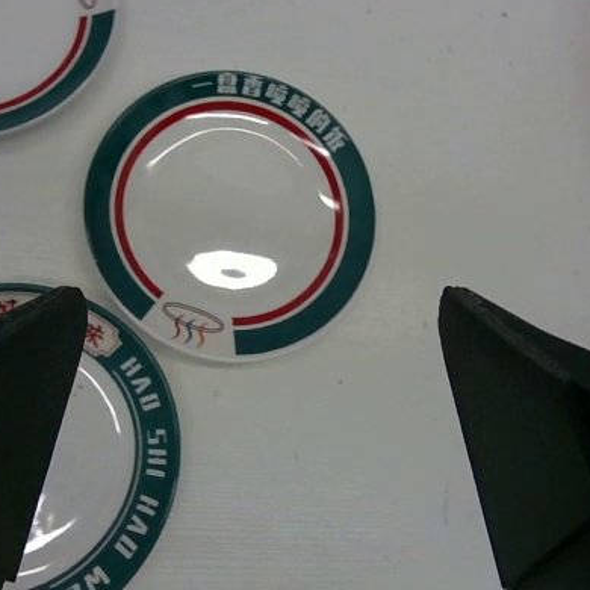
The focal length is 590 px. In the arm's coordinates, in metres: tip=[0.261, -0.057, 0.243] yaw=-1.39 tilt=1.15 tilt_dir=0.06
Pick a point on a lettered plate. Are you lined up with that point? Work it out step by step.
Lettered plate: pixel (109, 484)
Going straight down, the gripper lands at: (183, 349)
Error right in the image ≈ -0.040 m
Error up in the image ≈ -0.079 m
Image right, in the arm's axes = (cos(yaw), sin(yaw)) = (cos(-1.39), sin(-1.39)) = (0.180, -0.984)
Image up, in the arm's axes = (-sin(yaw), cos(yaw)) = (0.984, 0.180)
Move = error right × image right + error up × image up = -0.040 × (0.180, -0.984) + (-0.079) × (0.984, 0.180) = (-0.085, 0.025) m
Target = tip + move = (0.261, -0.057) + (-0.085, 0.025) = (0.176, -0.032) m
Distance to move = √((-0.085)² + 0.025²) = 0.089 m
Lined up (within 0.02 m)? 0.089 ≥ 0.02, so no
